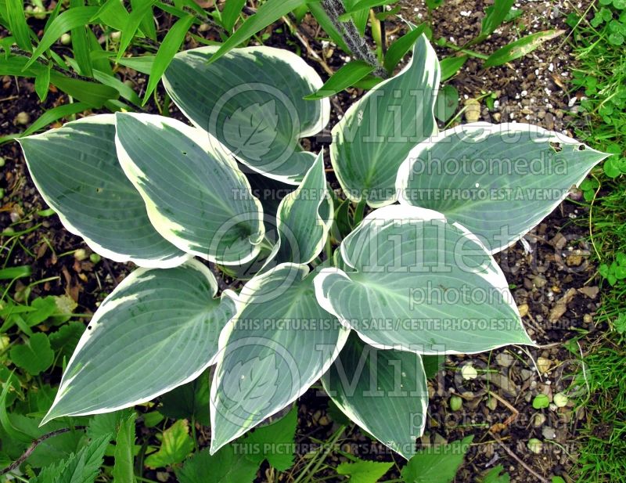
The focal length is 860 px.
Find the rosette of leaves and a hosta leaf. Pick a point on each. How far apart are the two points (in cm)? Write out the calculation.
Rosette of leaves: pixel (286, 239), depth ≈ 85.7 cm
Hosta leaf: pixel (421, 286), depth ≈ 77.6 cm
Gap in the image plane ≈ 13.2 cm
Depth gap = 85.7 - 77.6 = 8.1 cm
Total distance = sqrt(gap in the image plane^2 + depth gap^2) = sqrt(13.2^2 + 8.1^2) = 15.5 cm
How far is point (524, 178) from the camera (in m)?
0.820
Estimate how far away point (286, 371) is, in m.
0.794
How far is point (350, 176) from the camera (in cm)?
89.8
